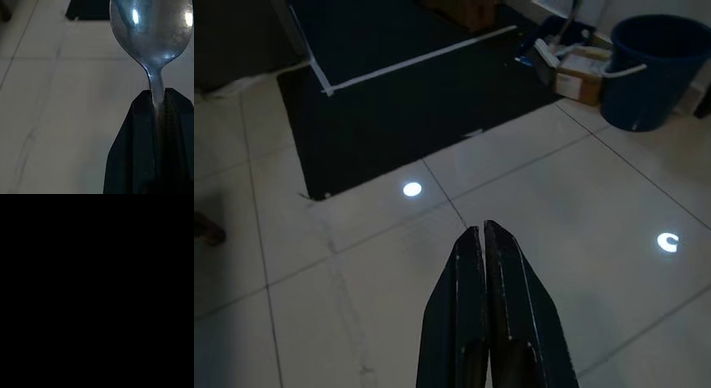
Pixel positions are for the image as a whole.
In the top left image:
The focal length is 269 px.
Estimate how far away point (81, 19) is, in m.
1.17
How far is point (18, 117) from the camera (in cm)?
90.2
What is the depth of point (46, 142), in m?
0.84
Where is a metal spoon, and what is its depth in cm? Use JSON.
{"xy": [152, 2], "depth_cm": 12.0}
